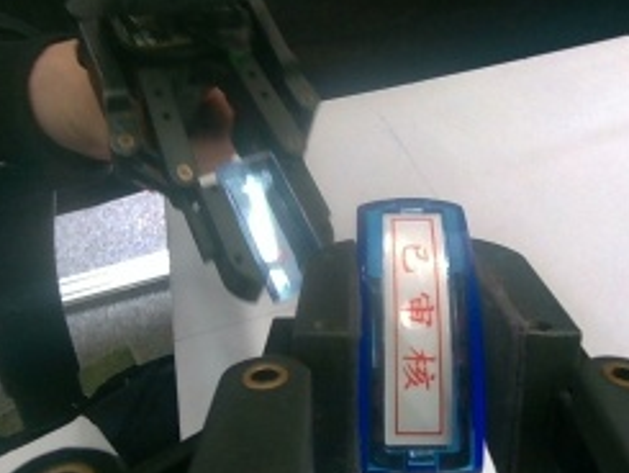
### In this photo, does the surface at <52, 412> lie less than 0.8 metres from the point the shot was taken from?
Yes.

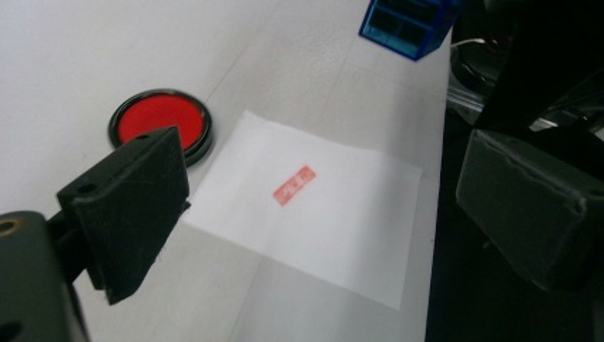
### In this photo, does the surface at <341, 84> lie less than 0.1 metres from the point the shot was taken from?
No.

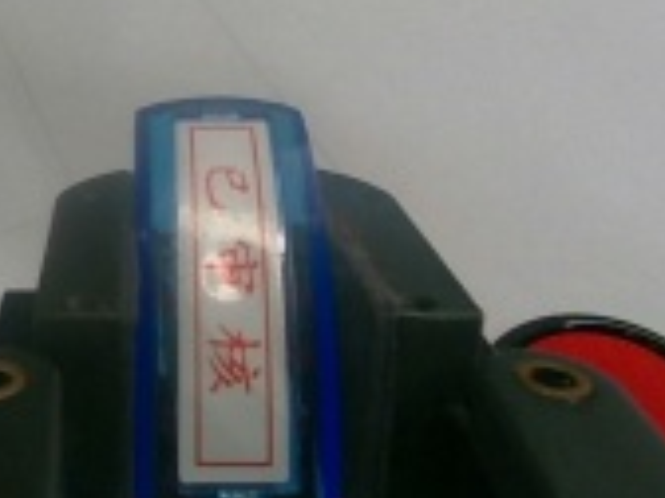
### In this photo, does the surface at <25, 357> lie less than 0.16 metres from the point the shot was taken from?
Yes.

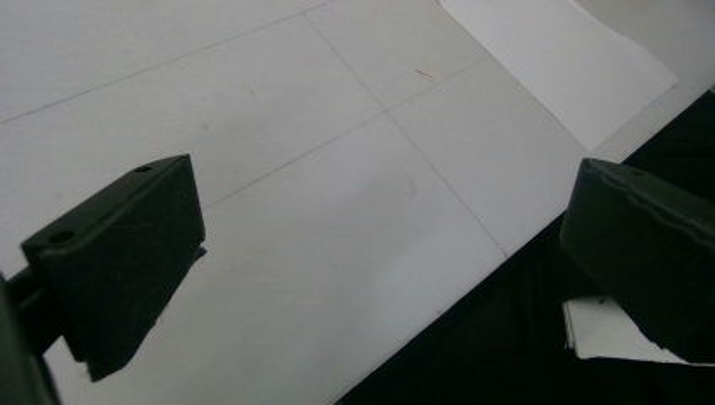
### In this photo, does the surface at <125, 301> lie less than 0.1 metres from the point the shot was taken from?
Yes.

